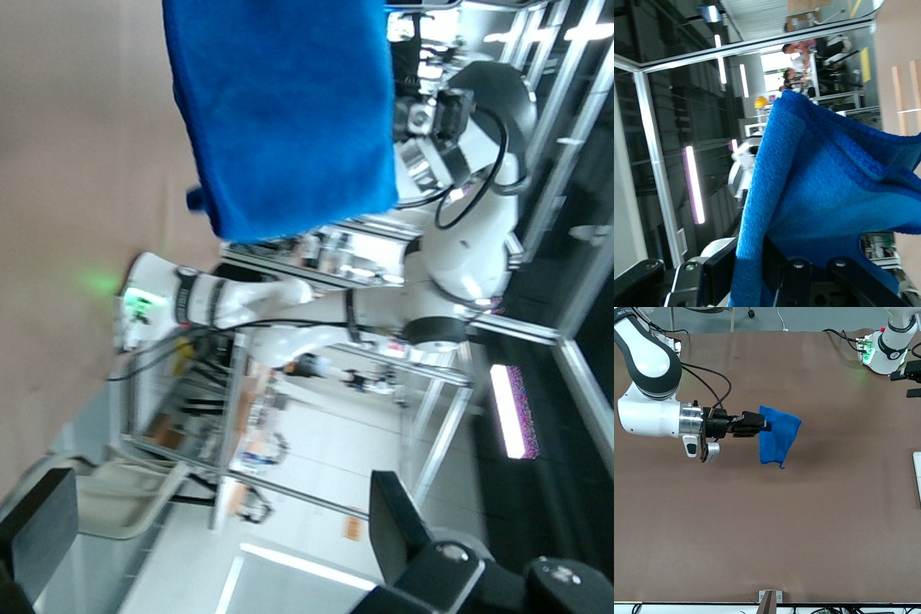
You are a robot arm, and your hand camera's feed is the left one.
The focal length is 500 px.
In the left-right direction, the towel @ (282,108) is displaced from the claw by 2.3 cm right.
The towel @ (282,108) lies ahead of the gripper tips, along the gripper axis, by 7.7 cm.
